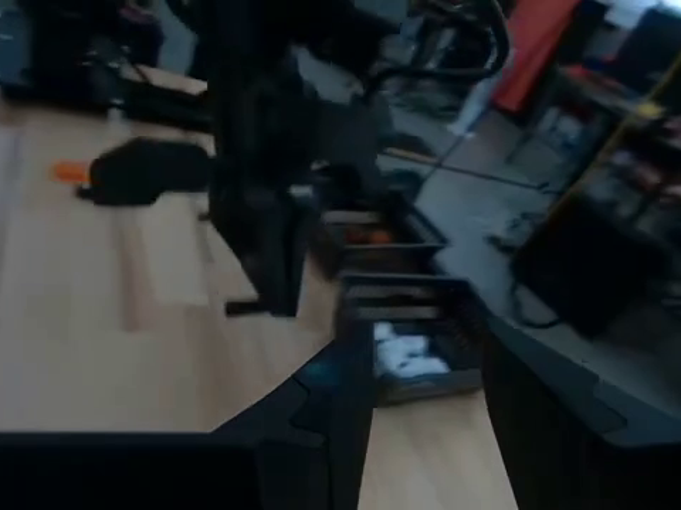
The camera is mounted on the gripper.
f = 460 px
range offset the point at <456, 211> behind the point at <525, 318>: 0.74 meters
range offset the point at <632, 159> behind the point at <324, 97>: 2.19 meters
range offset the point at <502, 186> behind the point at <677, 367>: 1.41 meters
the point at <403, 298> camera distance: 0.43 meters
3D dist the point at <632, 159> to the point at <525, 318>: 1.15 meters
the point at <456, 211> to the point at <502, 186> dist: 1.01 meters
the point at <403, 298> distance from the point at <324, 97>: 0.23 meters
